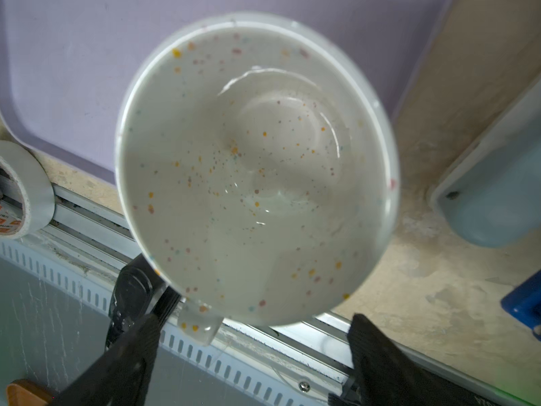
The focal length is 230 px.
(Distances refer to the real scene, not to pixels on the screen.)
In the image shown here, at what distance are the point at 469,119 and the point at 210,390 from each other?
1.009 feet

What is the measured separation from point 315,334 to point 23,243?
0.338m

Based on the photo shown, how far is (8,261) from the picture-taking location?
0.264m

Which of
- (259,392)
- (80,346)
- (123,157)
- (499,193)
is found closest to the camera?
(123,157)

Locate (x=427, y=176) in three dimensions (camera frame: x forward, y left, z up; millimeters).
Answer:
(144, -93, 15)

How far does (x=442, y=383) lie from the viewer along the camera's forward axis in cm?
17.9

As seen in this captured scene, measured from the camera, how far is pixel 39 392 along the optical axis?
0.323 m

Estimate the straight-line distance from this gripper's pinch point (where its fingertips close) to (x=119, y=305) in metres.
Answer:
0.110

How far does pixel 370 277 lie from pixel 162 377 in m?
0.255

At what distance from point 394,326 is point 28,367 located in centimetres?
50.9

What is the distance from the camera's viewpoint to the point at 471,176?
121 millimetres

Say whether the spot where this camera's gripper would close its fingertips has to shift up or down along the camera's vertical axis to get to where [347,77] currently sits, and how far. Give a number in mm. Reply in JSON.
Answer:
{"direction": "up", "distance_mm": 76}

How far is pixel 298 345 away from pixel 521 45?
0.228 meters

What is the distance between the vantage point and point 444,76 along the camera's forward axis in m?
0.128

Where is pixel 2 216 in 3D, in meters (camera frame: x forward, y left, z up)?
(0.227, 0.292, -0.014)

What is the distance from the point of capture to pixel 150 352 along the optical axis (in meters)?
0.087

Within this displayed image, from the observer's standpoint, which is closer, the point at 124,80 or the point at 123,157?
the point at 123,157

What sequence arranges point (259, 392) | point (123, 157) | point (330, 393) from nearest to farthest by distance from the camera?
point (123, 157)
point (330, 393)
point (259, 392)

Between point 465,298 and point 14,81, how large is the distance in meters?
0.390

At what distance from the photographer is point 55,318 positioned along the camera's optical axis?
274mm

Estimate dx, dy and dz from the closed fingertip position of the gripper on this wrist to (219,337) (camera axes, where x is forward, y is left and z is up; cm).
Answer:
(12.2, 4.1, -7.1)

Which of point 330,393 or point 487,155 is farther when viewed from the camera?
point 330,393

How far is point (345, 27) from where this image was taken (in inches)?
5.00

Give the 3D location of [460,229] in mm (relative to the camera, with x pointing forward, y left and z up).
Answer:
(117, -90, -12)

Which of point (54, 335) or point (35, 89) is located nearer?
point (35, 89)

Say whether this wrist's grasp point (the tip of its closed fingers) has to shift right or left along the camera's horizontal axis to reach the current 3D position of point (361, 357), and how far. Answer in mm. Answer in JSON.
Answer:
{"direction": "right", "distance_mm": 42}

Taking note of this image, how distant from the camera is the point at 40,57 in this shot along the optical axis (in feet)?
0.566
